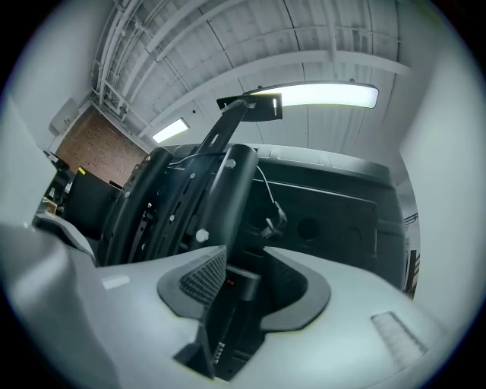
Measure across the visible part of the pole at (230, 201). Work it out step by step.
Real size ~ 4.4 cm
Endpoints: (209, 194), (245, 206)
Size in pixels = sqrt((245 - 209)**2 + (206 - 194)**2) = 38 px
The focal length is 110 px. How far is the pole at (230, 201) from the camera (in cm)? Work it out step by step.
Depth = focal length * real size / size in pixels = 110 * 4.4 / 38 = 12.7 cm
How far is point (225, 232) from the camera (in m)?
0.114
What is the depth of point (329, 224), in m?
0.132
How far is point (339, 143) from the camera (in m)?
1.274
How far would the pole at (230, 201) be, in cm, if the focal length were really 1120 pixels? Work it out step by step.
Depth = focal length * real size / size in pixels = 1120 * 4.4 / 38 = 129.7 cm
